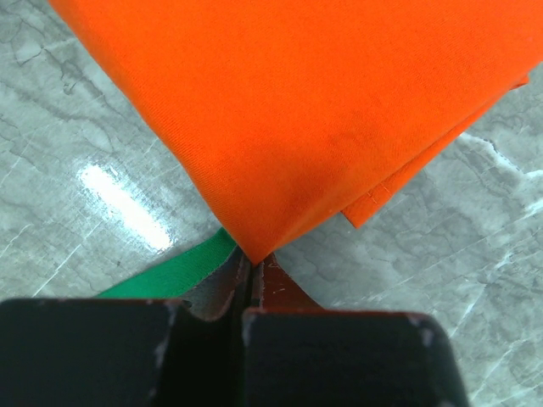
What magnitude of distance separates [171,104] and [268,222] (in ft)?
0.20

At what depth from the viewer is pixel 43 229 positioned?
0.487 ft

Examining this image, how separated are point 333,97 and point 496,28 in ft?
0.24

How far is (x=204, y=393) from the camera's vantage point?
54mm

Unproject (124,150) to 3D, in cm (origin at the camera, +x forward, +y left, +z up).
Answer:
(14.5, 6.4, 2.4)

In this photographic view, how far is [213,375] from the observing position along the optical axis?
0.188 feet

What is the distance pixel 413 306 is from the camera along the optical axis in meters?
0.16

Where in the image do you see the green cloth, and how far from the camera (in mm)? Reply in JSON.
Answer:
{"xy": [170, 275], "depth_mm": 151}

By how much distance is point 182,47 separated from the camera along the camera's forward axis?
5.12 inches

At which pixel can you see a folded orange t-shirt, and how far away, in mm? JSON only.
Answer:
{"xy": [322, 111], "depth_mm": 137}

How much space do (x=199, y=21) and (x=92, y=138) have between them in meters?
0.07

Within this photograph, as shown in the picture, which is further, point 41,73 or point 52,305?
point 41,73

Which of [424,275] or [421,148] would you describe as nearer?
[421,148]

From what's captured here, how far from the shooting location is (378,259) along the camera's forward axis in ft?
0.52

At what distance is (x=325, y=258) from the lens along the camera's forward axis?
0.16 metres

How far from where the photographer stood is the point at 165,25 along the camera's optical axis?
5.07 inches

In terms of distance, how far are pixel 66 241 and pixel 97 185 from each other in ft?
0.10

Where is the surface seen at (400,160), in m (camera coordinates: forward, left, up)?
(0.141, -0.056, 0.019)

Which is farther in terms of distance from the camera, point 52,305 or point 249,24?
point 249,24
